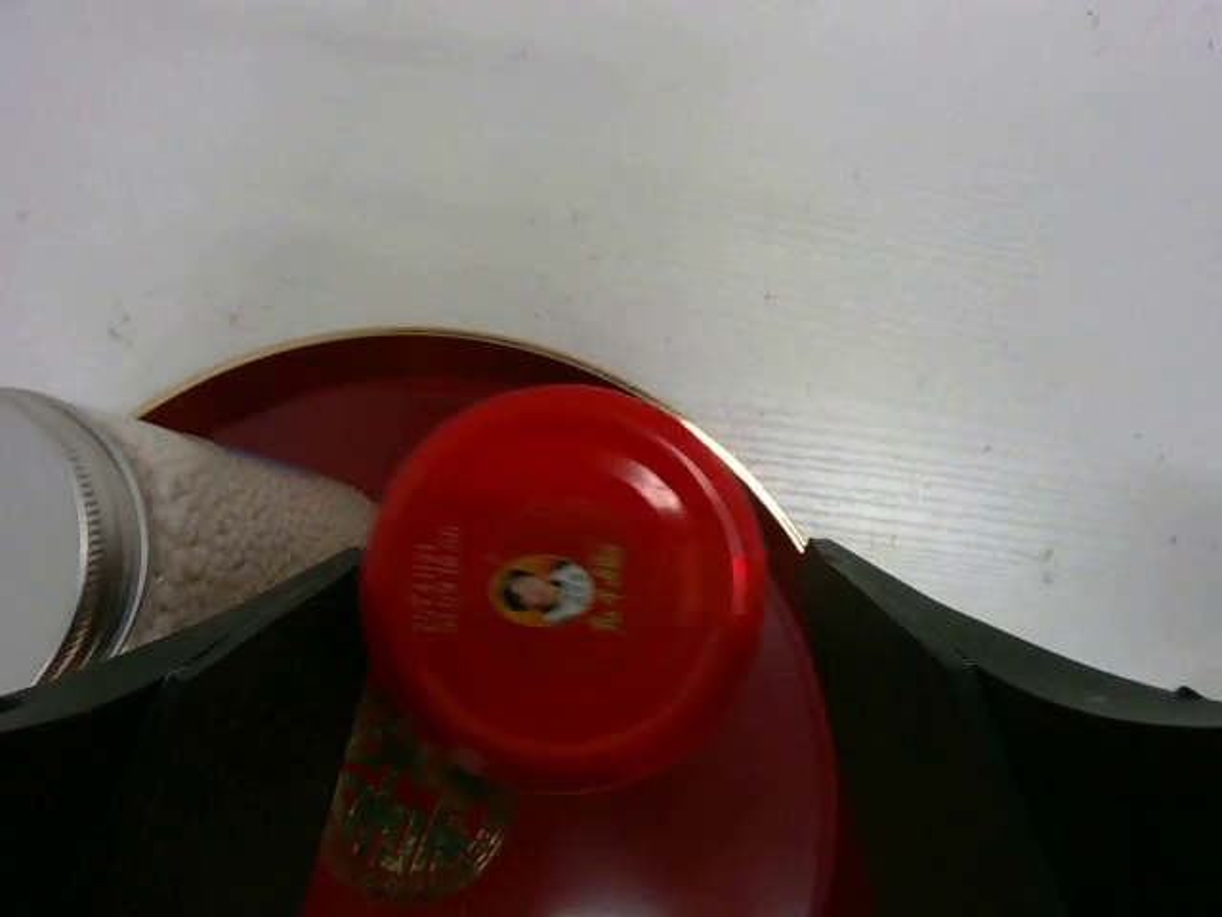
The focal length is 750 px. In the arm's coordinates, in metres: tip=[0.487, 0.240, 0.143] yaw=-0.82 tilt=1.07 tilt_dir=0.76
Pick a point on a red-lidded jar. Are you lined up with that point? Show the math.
Red-lidded jar: pixel (566, 574)
Going straight down, the gripper lands at: (589, 562)
Gap right in the image ≈ -0.002 m
Gap up in the image ≈ -0.004 m
Image right, in the arm's axes = (cos(yaw), sin(yaw)) = (cos(-0.82), sin(-0.82)) = (0.682, -0.731)
Image up, in the arm's axes = (-sin(yaw), cos(yaw)) = (0.731, 0.682)
Move = gap right × image right + gap up × image up = -0.002 × (0.682, -0.731) + (-0.004) × (0.731, 0.682) = (-0.004, -0.001) m
Goal = tip + move = (0.487, 0.240) + (-0.004, -0.001) = (0.483, 0.239) m
Length of the move = √((-0.004)² + (-0.001)²) = 0.004 m
Lined up (within 0.02 m)? 0.004 < 0.02, so yes
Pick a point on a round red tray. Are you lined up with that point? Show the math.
Round red tray: pixel (728, 835)
Going straight down, the gripper lands at: (589, 562)
Gap right in the image ≈ 0.037 m
Gap up in the image ≈ -0.081 m
Image right, in the arm's axes = (cos(yaw), sin(yaw)) = (cos(-0.82), sin(-0.82)) = (0.682, -0.731)
Image up, in the arm's axes = (-sin(yaw), cos(yaw)) = (0.731, 0.682)
Move = gap right × image right + gap up × image up = 0.037 × (0.682, -0.731) + (-0.081) × (0.731, 0.682) = (-0.034, -0.082) m
Goal = tip + move = (0.487, 0.240) + (-0.034, -0.082) = (0.453, 0.158) m
Length of the move = √((-0.034)² + (-0.082)²) = 0.089 m
Lined up (within 0.02 m)? 0.089 ≥ 0.02, so no
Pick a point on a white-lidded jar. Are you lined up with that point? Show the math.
White-lidded jar: pixel (138, 526)
Going straight down, the gripper lands at: (589, 562)
Gap right in the image ≈ -0.069 m
Gap up in the image ≈ 0.004 m
Image right, in the arm's axes = (cos(yaw), sin(yaw)) = (cos(-0.82), sin(-0.82)) = (0.682, -0.731)
Image up, in the arm's axes = (-sin(yaw), cos(yaw)) = (0.731, 0.682)
Move = gap right × image right + gap up × image up = -0.069 × (0.682, -0.731) + 0.004 × (0.731, 0.682) = (-0.044, 0.053) m
Goal = tip + move = (0.487, 0.240) + (-0.044, 0.053) = (0.443, 0.293) m
Length of the move = √((-0.044)² + 0.053²) = 0.069 m
Lined up (within 0.02 m)? 0.069 ≥ 0.02, so no
